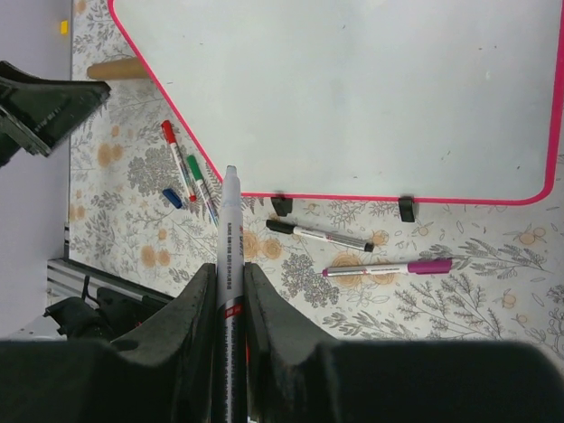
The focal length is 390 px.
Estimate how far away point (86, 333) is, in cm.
60.2
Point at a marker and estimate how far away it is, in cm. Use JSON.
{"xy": [277, 226], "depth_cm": 51.2}
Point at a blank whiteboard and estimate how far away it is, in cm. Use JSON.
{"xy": [373, 99], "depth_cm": 32.5}
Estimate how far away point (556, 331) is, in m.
0.351
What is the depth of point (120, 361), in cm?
3.7
